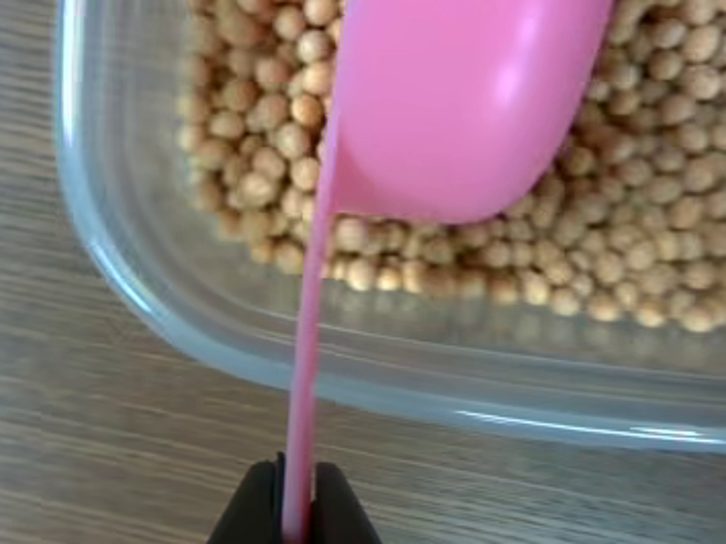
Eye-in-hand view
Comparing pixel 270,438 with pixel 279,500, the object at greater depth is pixel 270,438.
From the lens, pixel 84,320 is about seven inches away.
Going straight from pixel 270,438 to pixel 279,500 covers four inches.
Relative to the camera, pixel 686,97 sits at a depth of six inches.
